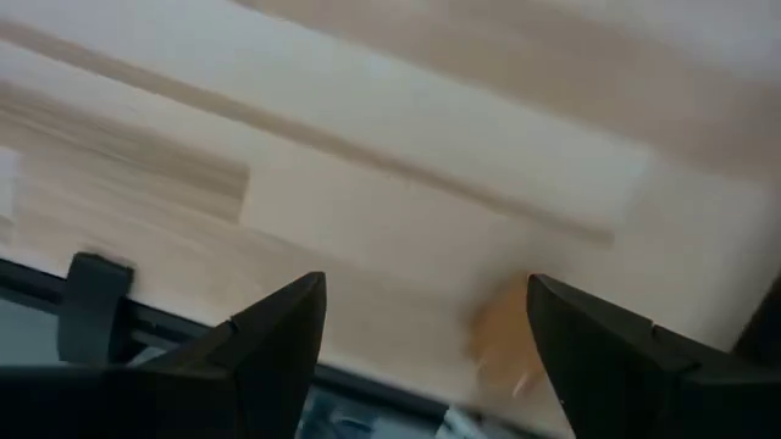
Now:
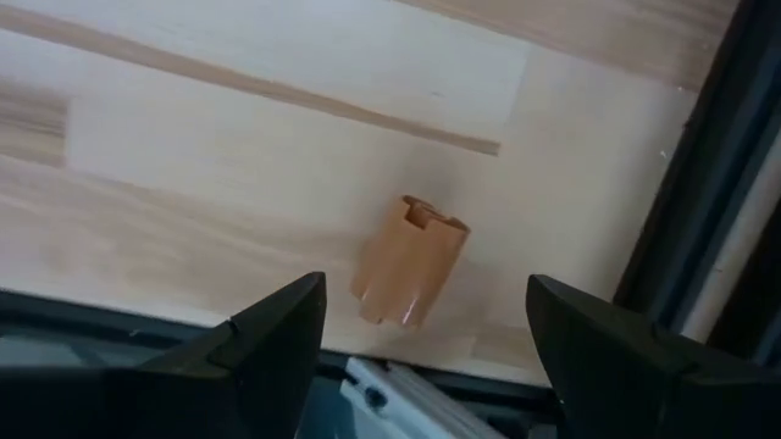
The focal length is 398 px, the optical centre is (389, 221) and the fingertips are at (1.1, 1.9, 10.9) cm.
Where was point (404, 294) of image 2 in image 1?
[519, 368]
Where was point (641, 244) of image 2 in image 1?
[750, 327]
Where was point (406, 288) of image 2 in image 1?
[518, 363]
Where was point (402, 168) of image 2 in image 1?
[519, 250]
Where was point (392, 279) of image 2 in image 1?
[509, 353]
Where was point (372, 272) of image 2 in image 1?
[488, 342]
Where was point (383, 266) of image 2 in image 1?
[502, 340]
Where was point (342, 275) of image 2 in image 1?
[456, 338]
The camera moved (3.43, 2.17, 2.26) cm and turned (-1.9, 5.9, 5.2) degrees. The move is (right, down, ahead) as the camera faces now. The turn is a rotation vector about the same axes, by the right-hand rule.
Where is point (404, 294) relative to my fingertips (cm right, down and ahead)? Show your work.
Match in image 1: (519, 368)
Lens distortion: small
With the camera's turn undone = (519, 368) rotated by (1.9, -5.9, -5.2) degrees = (485, 339)
Parallax in x = 485 - 404 = 81 px
Pixels from centre = 485 - 389 = 96 px
Depth = (focal length * move right - pixels from centre * move ahead) / parallax = (398 * 3.43 - 96 * 2.26) / 81 = (1365.14 - 216.96) / 81 = 1148.18 / 81 = 14.2 cm
Right of the camera = (x - centre x) * depth / focal length = (404 - 389) * 14.2 / 398 = 0.5 cm
Down from the camera = (y - centre y) * depth / focal length = (294 - 221) * 14.2 / 398 = 2.6 cm
From the fingertips = (right, down, depth) - fingertips = (0.5, 2.6, 14.2) - (1.1, 1.9, 10.9) = (-0.6, 0.7, 3.3) cm
If I closed now, would that point be between the fingertips? no
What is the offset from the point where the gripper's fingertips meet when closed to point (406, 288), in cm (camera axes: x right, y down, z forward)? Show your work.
Match in image 1: (518, 363)
Lens distortion: small
With the camera's turn undone = (518, 363) rotated by (1.9, -5.9, -5.2) degrees = (484, 335)
Parallax in x = 484 - 406 = 78 px
Pixels from centre = 484 - 389 = 95 px
Depth = (focal length * move right - pixels from centre * move ahead) / parallax = (398 * 3.43 - 95 * 2.26) / 78 = (1365.14 - 214.7) / 78 = 1150.44 / 78 = 14.7 cm
Right of the camera = (x - centre x) * depth / focal length = (406 - 389) * 14.7 / 398 = 0.6 cm
Down from the camera = (y - centre y) * depth / focal length = (288 - 221) * 14.7 / 398 = 2.5 cm
From the fingertips = (right, down, depth) - fingertips = (0.6, 2.5, 14.7) - (1.1, 1.9, 10.9) = (-0.5, 0.6, 3.8) cm
If I closed now, would that point be between the fingertips? no
